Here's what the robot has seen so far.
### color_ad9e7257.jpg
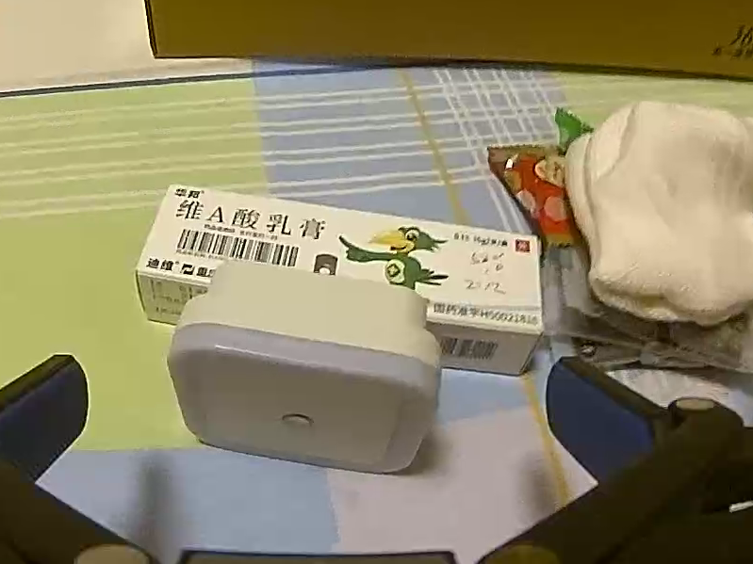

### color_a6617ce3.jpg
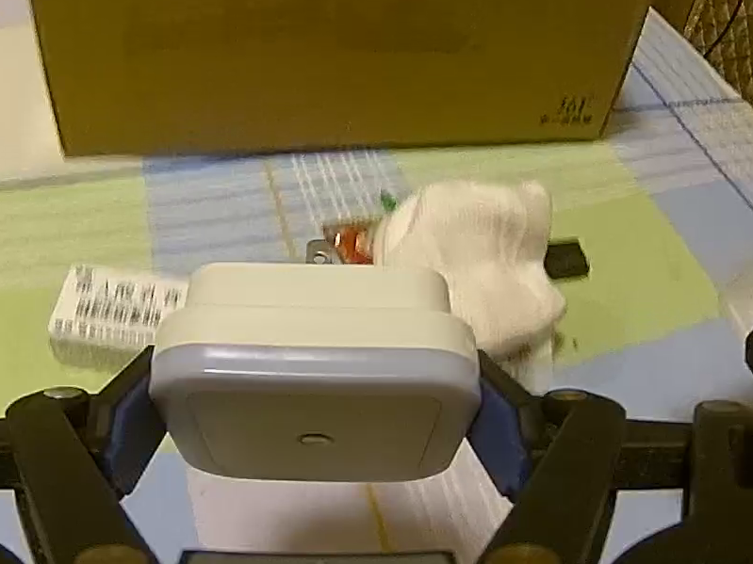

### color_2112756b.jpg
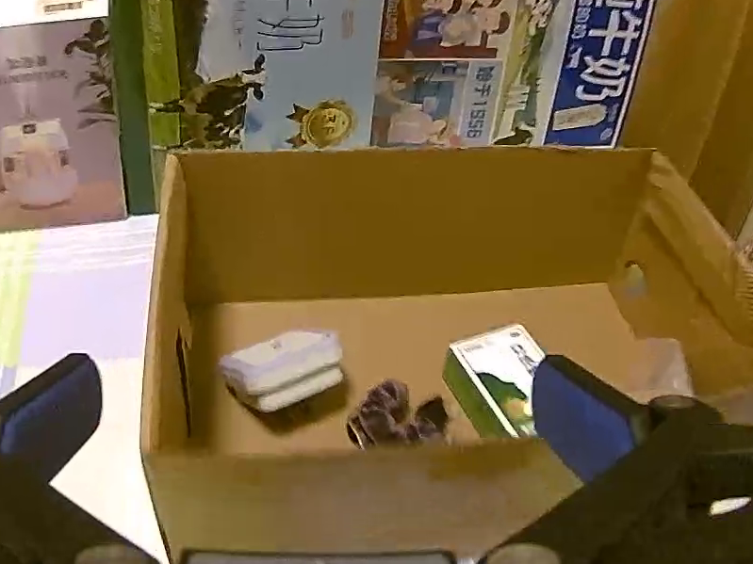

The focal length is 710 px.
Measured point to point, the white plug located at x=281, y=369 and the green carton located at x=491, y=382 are 128 mm apart.
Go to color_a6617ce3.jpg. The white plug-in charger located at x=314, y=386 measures 57 mm across.
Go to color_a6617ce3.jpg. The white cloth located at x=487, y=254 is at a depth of 292 mm.
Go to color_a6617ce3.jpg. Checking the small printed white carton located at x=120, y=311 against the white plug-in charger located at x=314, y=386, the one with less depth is the white plug-in charger.
